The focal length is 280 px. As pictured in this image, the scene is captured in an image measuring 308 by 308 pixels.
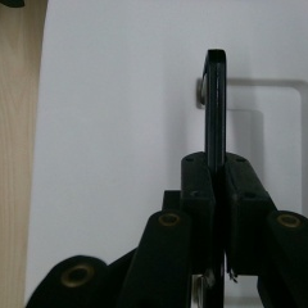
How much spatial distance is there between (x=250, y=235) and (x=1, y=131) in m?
0.310

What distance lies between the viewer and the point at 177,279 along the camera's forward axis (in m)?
0.053

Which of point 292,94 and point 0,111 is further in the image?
point 0,111

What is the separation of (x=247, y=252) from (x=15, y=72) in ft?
1.073

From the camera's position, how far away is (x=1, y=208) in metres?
0.305

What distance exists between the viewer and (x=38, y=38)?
12.87 inches

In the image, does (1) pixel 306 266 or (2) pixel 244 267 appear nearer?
(1) pixel 306 266

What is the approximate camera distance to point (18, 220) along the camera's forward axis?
301mm

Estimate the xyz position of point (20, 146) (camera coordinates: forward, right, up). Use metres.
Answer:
(0.312, -0.140, 0.007)

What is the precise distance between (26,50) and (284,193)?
0.308 meters

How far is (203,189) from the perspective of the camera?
0.265ft

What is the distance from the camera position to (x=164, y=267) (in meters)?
0.056

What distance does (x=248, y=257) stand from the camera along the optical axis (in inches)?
2.95

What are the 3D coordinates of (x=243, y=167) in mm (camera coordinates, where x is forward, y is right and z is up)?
(92, 30, -5)

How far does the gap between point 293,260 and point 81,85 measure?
154 millimetres

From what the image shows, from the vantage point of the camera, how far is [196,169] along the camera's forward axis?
9.4 centimetres

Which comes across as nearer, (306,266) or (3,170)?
(306,266)
